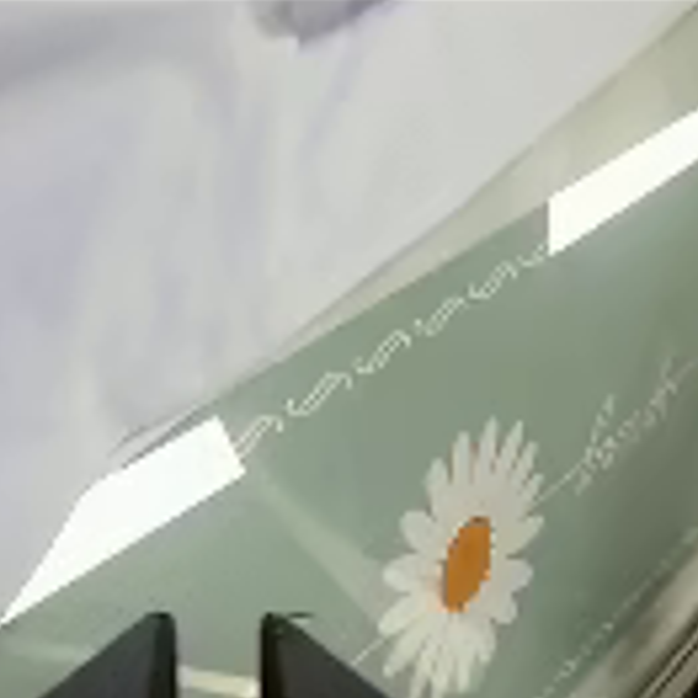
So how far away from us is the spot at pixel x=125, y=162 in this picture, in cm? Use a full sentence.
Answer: Seen from the camera, the spot at pixel x=125, y=162 lies at a depth of 31.8 cm.
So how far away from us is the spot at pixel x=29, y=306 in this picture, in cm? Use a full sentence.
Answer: Seen from the camera, the spot at pixel x=29, y=306 lies at a depth of 30.3 cm.
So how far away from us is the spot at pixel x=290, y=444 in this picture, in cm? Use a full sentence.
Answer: Seen from the camera, the spot at pixel x=290, y=444 lies at a depth of 39.8 cm.
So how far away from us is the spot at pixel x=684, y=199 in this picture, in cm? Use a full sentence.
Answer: Seen from the camera, the spot at pixel x=684, y=199 lies at a depth of 59.5 cm.
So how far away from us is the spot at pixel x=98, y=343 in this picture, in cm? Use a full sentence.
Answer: Seen from the camera, the spot at pixel x=98, y=343 lies at a depth of 32.4 cm.
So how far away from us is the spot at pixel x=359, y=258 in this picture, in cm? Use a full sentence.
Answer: Seen from the camera, the spot at pixel x=359, y=258 lies at a depth of 40.7 cm.
